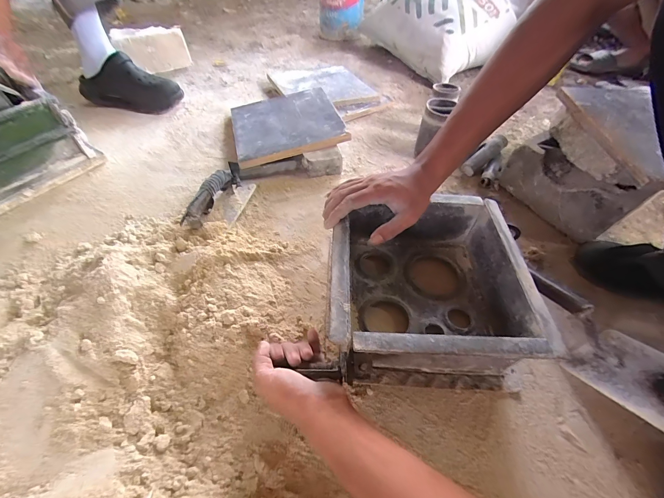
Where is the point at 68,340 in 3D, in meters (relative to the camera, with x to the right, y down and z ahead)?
(-0.291, 0.102, 0.338)

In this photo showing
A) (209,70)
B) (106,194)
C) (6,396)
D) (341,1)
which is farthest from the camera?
(341,1)

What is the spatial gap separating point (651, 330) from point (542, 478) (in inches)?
11.16

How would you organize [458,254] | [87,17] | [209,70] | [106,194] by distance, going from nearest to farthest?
[458,254] → [106,194] → [87,17] → [209,70]

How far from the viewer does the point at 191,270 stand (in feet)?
1.37

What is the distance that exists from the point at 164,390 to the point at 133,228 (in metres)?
0.28

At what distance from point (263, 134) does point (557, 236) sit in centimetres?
60.2

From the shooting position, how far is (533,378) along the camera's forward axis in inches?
15.44

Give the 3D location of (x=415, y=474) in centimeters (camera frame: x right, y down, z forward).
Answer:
(6.8, 18.3, 24.7)

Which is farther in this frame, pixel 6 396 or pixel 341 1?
pixel 341 1

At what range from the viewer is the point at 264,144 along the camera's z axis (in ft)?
2.04

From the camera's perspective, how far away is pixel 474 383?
0.38 m

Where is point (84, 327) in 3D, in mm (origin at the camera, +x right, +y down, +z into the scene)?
(-280, 89, 345)

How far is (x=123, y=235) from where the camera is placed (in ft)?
1.60

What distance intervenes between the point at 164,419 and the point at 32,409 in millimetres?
124

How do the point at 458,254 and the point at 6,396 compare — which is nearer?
the point at 6,396

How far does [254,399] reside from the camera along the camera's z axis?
36.2cm

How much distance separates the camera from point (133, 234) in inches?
19.29

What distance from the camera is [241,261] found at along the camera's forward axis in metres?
0.45

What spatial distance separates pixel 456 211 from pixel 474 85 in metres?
0.17

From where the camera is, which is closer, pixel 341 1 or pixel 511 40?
pixel 511 40

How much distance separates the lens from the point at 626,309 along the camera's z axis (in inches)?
17.97

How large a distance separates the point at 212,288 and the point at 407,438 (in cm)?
29.9
